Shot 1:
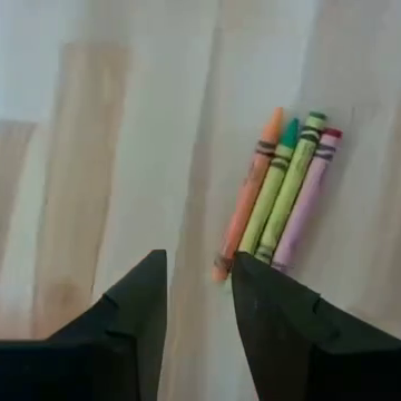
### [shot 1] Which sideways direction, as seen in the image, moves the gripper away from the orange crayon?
left

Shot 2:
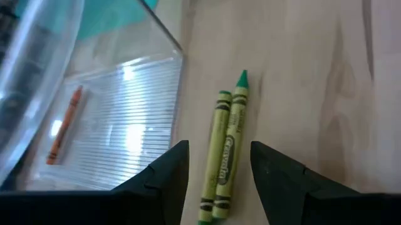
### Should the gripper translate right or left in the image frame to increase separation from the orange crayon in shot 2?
right

